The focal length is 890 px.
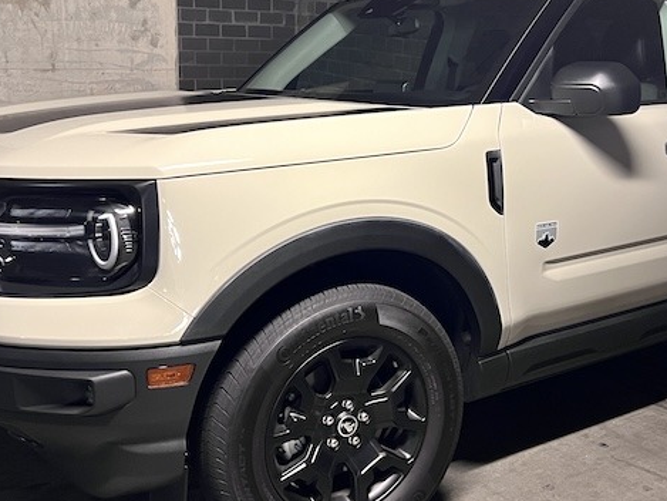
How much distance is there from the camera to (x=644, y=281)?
3.30 meters

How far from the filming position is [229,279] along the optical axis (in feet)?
7.73

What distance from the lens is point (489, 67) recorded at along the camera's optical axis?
301 cm

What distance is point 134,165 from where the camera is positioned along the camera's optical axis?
7.45 ft

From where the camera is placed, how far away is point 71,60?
4.72 metres

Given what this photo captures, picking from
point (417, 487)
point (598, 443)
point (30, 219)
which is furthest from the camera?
point (598, 443)

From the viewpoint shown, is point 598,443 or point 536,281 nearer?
point 536,281

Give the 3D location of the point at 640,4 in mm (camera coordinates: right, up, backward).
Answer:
(1225, 979, -3426)

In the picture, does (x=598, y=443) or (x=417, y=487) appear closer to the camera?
(x=417, y=487)

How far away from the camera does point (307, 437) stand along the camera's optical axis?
2616 millimetres

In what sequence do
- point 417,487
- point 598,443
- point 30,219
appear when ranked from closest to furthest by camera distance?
point 30,219 < point 417,487 < point 598,443

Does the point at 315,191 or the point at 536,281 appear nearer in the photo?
the point at 315,191

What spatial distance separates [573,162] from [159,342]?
4.98 feet

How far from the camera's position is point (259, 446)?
248cm

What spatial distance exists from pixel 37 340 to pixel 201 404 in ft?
1.53

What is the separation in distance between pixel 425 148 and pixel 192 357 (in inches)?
36.9

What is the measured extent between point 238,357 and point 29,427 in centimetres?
55

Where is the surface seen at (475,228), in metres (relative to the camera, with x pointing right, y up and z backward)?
(0.45, 0.07, -2.76)

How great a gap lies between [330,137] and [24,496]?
164cm

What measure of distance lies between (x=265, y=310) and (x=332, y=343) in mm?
213

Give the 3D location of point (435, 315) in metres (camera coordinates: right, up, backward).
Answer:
(0.34, -0.22, -2.96)

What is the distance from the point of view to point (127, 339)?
7.44 feet

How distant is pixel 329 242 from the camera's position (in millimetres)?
2497
